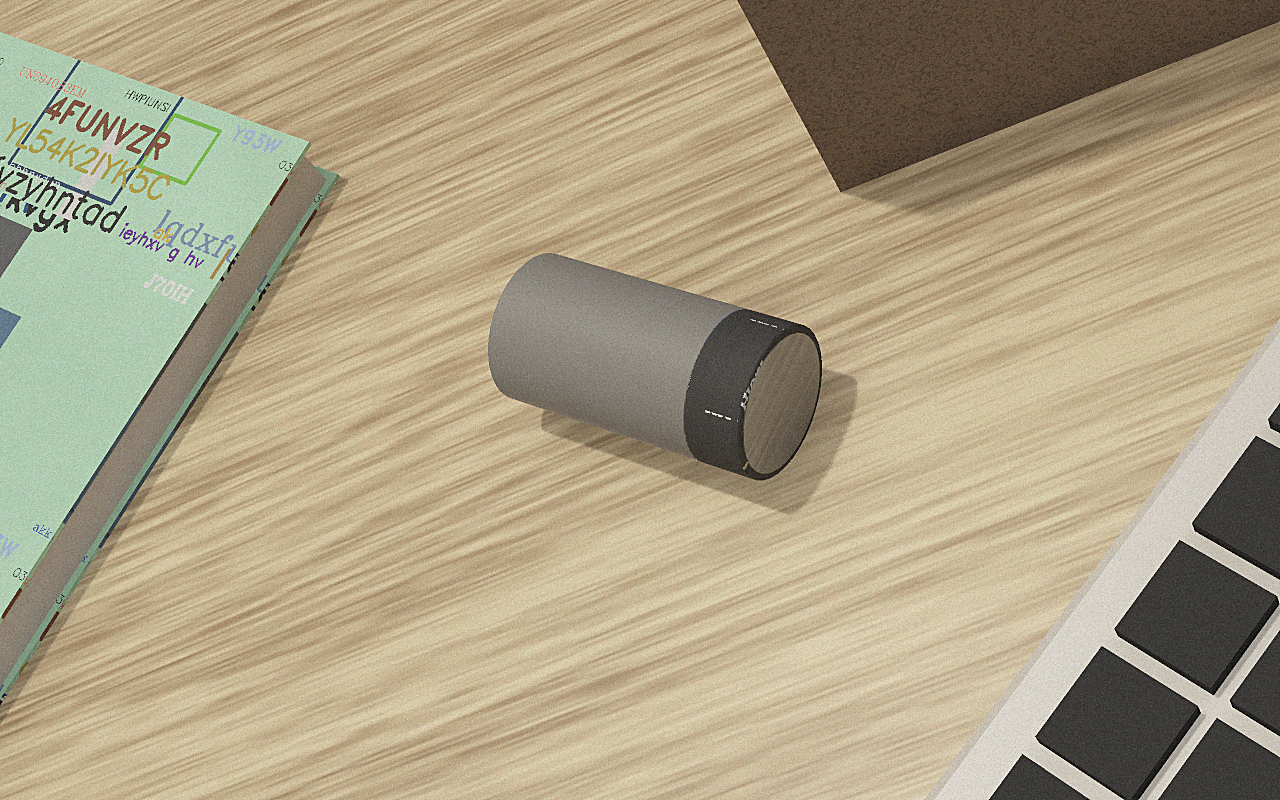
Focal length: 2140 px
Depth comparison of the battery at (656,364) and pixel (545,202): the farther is pixel (545,202).
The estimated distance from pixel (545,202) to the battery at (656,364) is 67 mm.
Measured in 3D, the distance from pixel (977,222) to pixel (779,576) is 70 mm.
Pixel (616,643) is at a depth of 348 mm.
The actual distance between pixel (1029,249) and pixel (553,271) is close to 79 mm.
